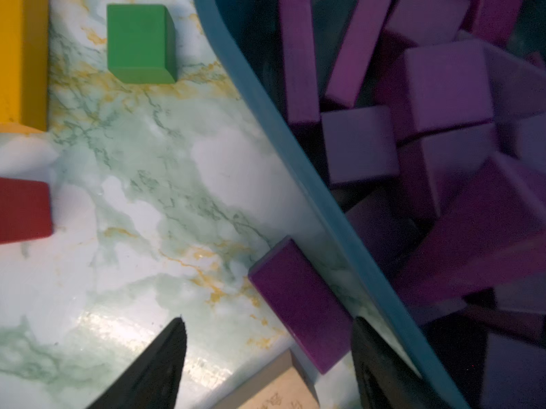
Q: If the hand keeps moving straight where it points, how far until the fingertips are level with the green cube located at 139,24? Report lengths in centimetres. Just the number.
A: 7.5
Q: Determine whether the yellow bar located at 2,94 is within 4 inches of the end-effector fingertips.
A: nope
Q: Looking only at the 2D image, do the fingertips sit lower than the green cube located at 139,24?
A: yep
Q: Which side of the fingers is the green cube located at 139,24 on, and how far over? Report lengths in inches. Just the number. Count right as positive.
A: -2.5
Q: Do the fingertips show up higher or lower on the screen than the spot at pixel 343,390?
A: higher
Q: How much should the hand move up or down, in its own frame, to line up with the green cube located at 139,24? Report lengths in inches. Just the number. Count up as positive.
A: 4.3
